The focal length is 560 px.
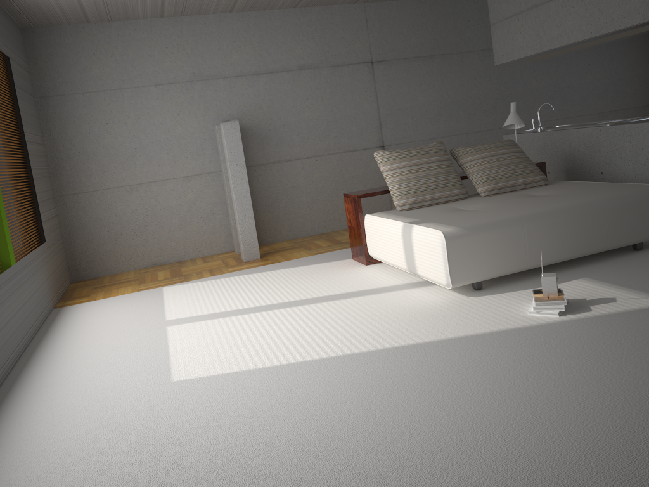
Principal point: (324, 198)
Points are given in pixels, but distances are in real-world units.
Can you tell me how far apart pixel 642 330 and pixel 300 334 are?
209cm

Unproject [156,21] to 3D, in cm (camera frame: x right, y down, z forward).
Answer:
(-214, -226, 716)

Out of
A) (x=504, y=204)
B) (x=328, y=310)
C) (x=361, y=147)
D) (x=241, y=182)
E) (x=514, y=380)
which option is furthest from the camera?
(x=361, y=147)

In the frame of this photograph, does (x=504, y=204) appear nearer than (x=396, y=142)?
Yes

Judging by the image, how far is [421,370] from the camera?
302 cm

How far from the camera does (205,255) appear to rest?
7.50m

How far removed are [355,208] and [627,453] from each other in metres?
3.74

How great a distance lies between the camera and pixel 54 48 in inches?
269

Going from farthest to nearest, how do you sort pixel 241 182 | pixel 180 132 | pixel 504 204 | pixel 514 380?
pixel 180 132, pixel 241 182, pixel 504 204, pixel 514 380

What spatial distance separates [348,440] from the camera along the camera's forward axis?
243 centimetres

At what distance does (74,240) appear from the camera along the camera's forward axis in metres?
7.01

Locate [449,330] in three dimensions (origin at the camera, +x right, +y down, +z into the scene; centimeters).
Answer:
(79, 83, 353)

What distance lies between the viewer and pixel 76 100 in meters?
6.93

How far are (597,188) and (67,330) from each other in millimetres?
4839

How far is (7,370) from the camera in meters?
3.90

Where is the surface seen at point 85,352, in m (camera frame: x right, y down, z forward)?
(-1.77, 1.14, 4.15)

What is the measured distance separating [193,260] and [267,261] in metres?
1.31

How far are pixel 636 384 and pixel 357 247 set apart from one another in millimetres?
3435

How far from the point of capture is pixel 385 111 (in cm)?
816

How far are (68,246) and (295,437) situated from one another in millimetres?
5455

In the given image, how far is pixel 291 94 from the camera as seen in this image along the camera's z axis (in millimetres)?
7734

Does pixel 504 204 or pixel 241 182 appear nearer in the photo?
pixel 504 204
